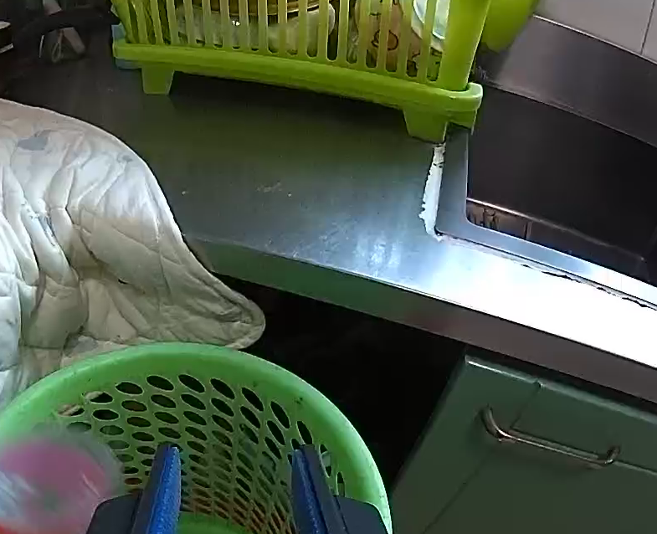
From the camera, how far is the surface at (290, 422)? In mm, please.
338

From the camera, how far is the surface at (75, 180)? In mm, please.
360

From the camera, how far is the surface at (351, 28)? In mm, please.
452

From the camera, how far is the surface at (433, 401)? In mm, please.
435

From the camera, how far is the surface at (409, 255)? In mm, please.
357

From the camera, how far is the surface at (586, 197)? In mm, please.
720

